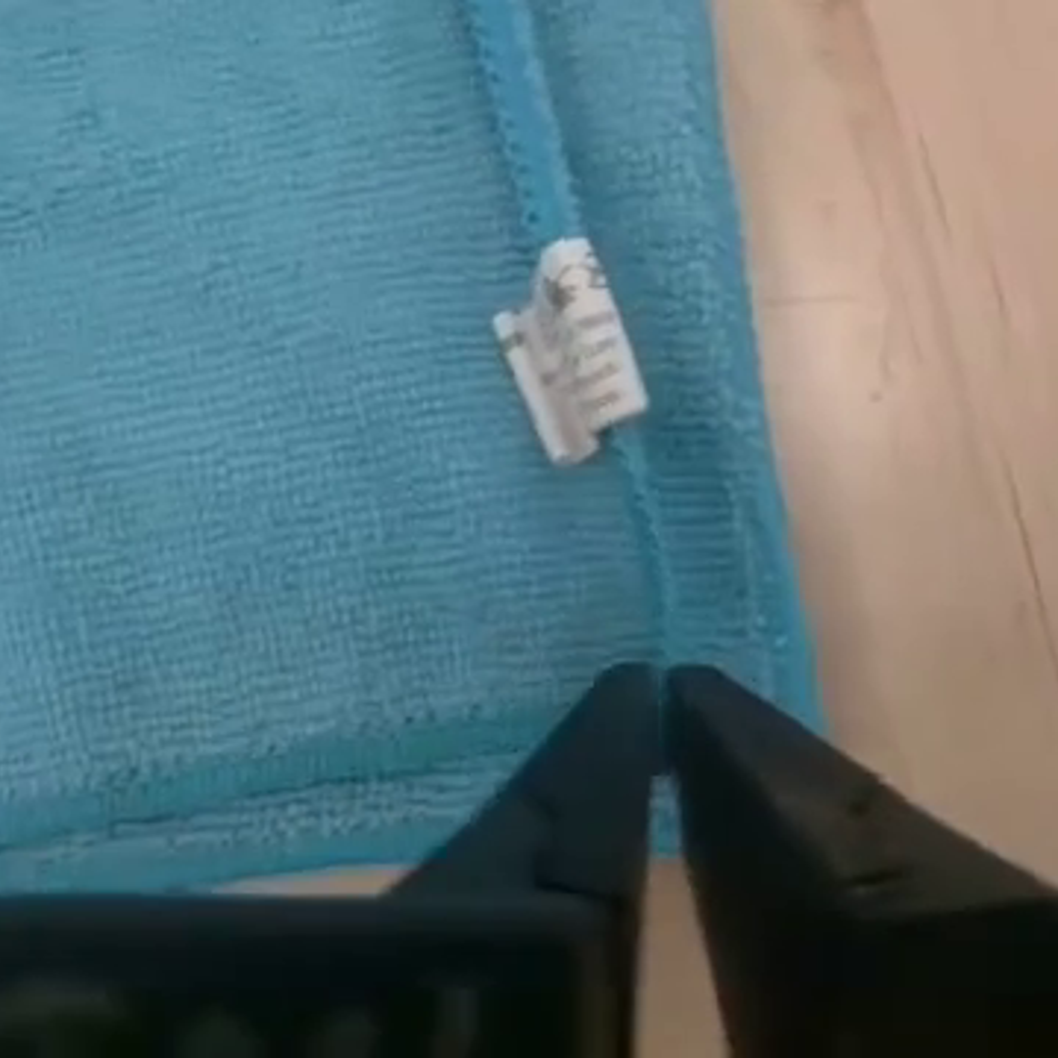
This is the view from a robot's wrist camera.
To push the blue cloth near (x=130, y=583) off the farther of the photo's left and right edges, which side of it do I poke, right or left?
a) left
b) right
a) left
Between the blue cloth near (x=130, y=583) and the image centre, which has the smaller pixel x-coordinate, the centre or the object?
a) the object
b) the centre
a) the object
